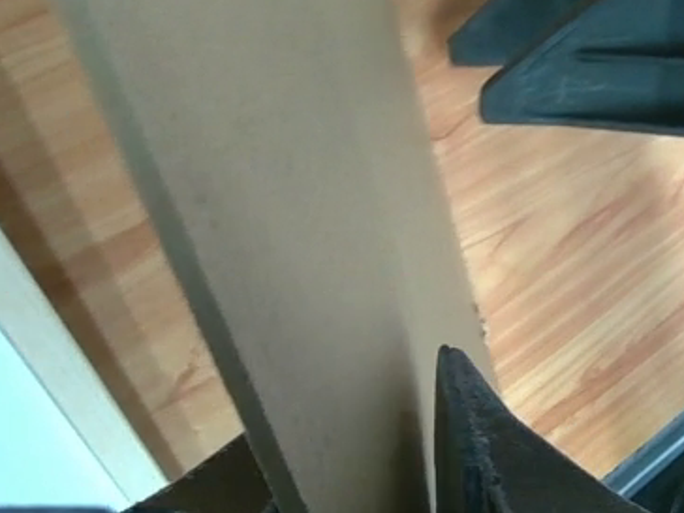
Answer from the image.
Give me the range from the camera to the spot at [64, 38].
1: 5.7 in 2: 11.3 in
=> 2
Is the camera closer to the spot at [87, 312] than to the spot at [547, 384]?
1: No 2: Yes
=> 2
Compared with the spot at [292, 489], is the spot at [485, 421] farther from the camera?
1: Yes 2: No
=> 1
What is the depth value of the spot at [23, 62]?
1: 18.7 in 2: 31.5 in 3: 52.9 in 4: 11.1 in
=> 4
What is the depth value of the spot at [545, 100]?
1: 15.1 in 2: 10.5 in
=> 2
